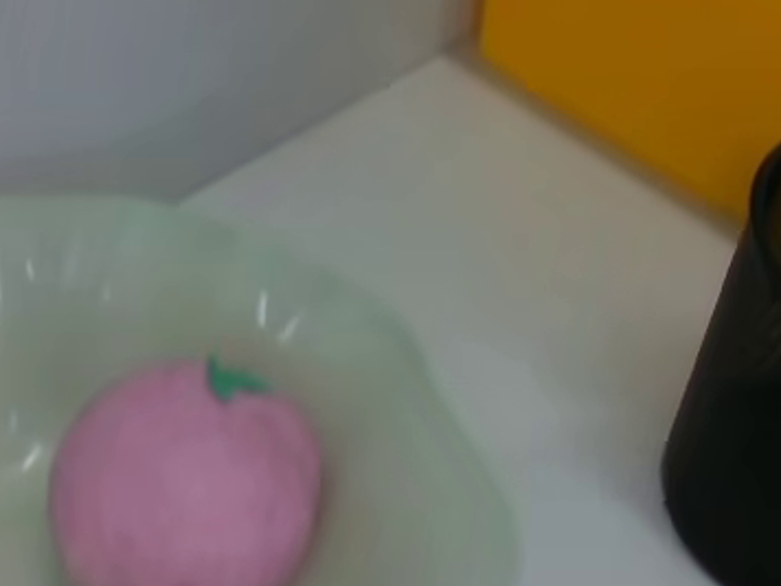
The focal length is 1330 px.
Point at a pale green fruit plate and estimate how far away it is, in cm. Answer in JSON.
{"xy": [413, 385], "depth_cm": 32.9}
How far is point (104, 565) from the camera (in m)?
0.298
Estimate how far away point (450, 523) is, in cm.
30.9
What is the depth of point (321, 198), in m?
0.446
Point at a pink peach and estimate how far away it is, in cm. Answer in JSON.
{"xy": [189, 492], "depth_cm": 29.7}
